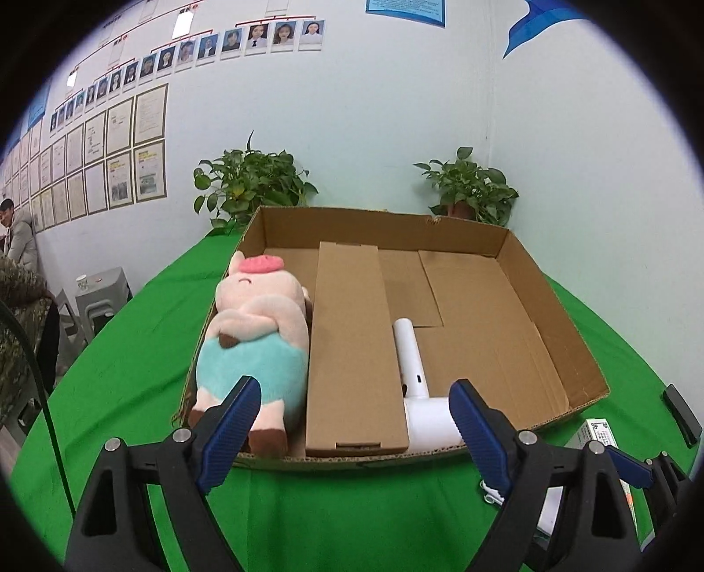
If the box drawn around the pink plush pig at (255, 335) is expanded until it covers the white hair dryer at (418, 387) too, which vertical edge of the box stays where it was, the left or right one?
Left.
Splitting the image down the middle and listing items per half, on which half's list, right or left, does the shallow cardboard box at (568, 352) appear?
Right.
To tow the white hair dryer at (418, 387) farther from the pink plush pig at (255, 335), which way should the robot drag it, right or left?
Right.
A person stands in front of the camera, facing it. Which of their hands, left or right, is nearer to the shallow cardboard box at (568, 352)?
Left.
